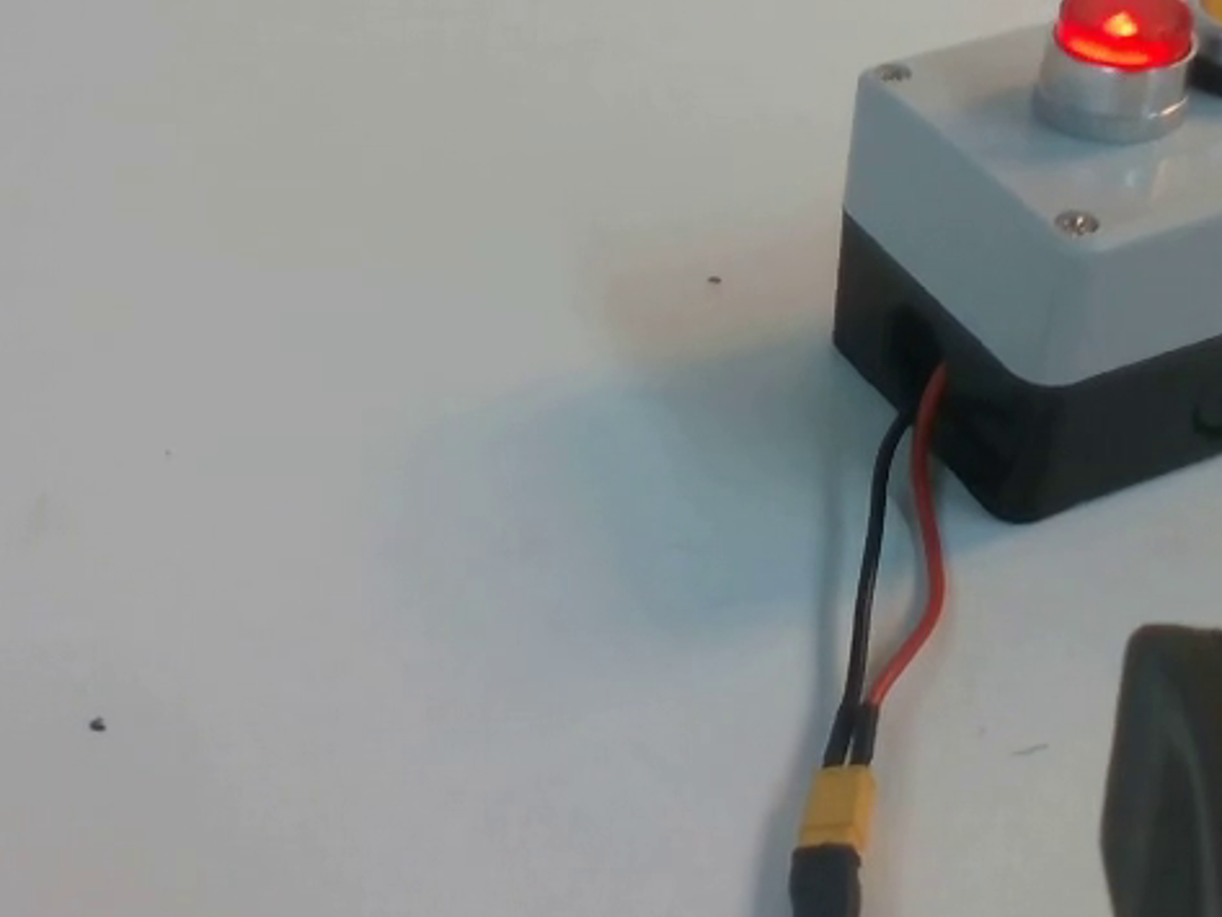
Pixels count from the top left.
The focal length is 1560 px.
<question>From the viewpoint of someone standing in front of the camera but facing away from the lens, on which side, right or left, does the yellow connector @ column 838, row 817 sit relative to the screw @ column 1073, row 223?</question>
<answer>left</answer>
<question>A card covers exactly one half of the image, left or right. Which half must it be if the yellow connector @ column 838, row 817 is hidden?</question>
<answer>right</answer>
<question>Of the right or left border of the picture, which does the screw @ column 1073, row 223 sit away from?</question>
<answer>left</answer>
